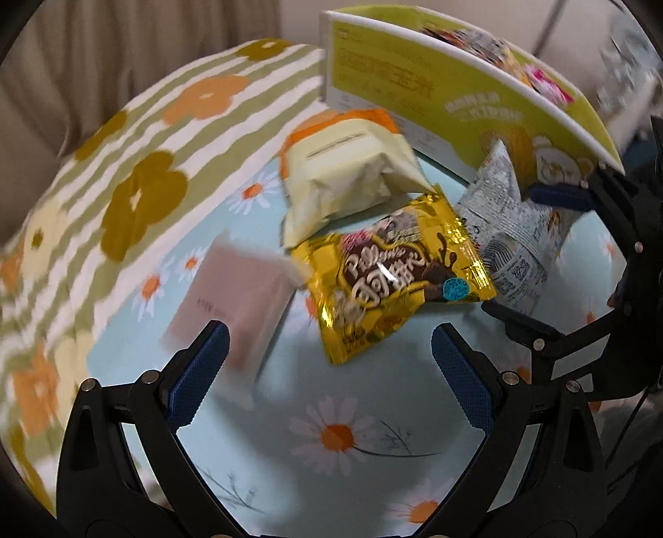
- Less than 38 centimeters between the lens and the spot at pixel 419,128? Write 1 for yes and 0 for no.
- 1
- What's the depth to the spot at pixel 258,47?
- About 78.0 centimeters
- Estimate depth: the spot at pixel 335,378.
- About 15.5 centimeters
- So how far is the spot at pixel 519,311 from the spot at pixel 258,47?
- About 119.7 centimeters
